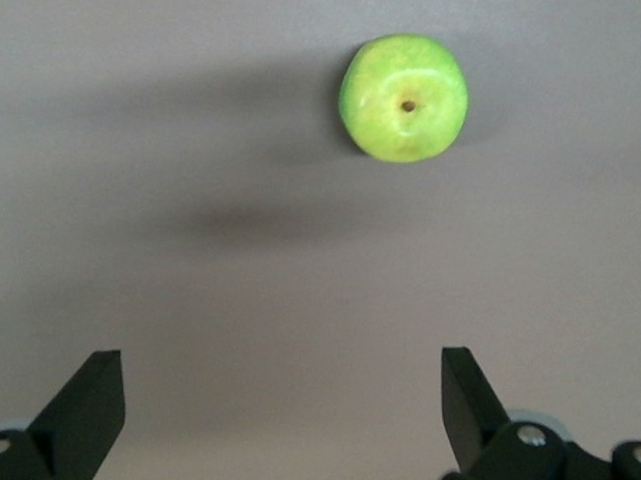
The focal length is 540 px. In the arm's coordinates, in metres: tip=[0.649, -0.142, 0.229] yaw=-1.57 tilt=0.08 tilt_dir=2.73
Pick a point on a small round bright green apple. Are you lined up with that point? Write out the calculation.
Small round bright green apple: pixel (403, 90)
Spot straight below the gripper: (309, 184)
Error right in the image ≈ 0.059 m
Error up in the image ≈ 0.071 m
Image right, in the arm's axes = (cos(yaw), sin(yaw)) = (cos(-1.57), sin(-1.57)) = (0.001, -1.000)
Image up, in the arm's axes = (-sin(yaw), cos(yaw)) = (1.000, 0.001)
Move = error right · image right + error up · image up = 0.059 · (0.001, -1.000) + 0.071 · (1.000, 0.001) = (0.071, -0.059) m
Target = tip + move = (0.649, -0.142) + (0.071, -0.059) = (0.720, -0.201) m
Length of the move = √(0.071² + (-0.059)²) = 0.092 m
Lined up (within 0.02 m)? 0.092 ≥ 0.02, so no
